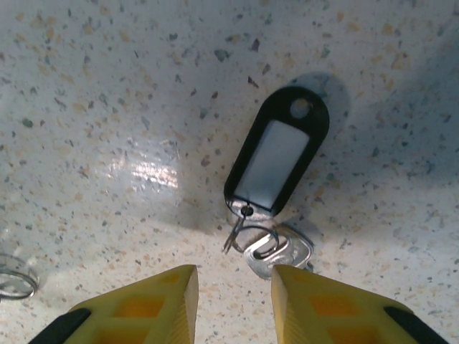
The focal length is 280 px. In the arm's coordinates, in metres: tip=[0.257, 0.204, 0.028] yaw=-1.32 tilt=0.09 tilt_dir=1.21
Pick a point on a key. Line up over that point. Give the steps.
Key: at (276, 251)
Going straight down, the gripper lands at: (237, 244)
Gap right in the picture: about 0.015 m
Gap up in the picture: about -0.002 m
Picture right, in the arm's axes = (cos(yaw), sin(yaw)) = (cos(-1.32), sin(-1.32)) = (0.248, -0.969)
Picture up, in the arm's axes = (-sin(yaw), cos(yaw)) = (0.969, 0.248)
Move = gap right * picture right + gap up * picture up = 0.015 * (0.248, -0.969) + (-0.002) * (0.969, 0.248) = (0.002, -0.015) m
New position = tip + move = (0.257, 0.204) + (0.002, -0.015) = (0.259, 0.189) m
Length of the move = sqrt(0.002^2 + (-0.015)^2) = 0.015 m
Lined up before moving (within 0.02 m)? 0.015 < 0.02, so yes
